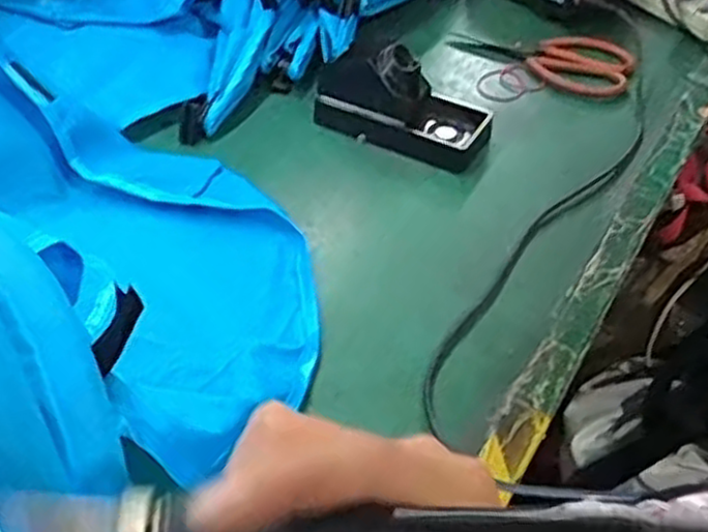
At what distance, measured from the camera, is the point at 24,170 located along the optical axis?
1.990 ft

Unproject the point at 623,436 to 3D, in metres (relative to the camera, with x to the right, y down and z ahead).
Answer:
(0.330, 0.208, 0.962)

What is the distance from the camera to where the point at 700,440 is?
0.893 m

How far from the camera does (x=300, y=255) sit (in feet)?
1.930

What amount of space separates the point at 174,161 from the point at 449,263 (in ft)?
0.791

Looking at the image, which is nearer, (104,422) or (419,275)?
(104,422)

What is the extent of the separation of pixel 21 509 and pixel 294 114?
50.0 cm

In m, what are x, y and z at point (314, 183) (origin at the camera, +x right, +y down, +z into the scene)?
(-0.033, -0.068, 0.655)

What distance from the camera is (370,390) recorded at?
1.761 feet

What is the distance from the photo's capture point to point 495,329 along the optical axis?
573 millimetres

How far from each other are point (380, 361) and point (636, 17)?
0.482 m

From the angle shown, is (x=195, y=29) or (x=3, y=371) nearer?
(x=3, y=371)

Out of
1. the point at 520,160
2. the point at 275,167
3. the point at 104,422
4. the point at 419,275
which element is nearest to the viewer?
the point at 104,422

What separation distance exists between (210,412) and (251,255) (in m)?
0.182

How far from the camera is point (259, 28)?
0.729 metres

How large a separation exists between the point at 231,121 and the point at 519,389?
35.3cm

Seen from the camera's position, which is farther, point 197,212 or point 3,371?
point 197,212

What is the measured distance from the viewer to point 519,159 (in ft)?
2.411

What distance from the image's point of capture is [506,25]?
86.1 cm

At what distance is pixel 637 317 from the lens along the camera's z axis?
40.68 inches

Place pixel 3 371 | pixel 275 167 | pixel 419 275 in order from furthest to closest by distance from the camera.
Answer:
pixel 275 167, pixel 419 275, pixel 3 371

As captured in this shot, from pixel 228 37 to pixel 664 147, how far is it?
0.409m

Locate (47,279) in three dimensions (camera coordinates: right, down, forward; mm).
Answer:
(-150, 7, 397)
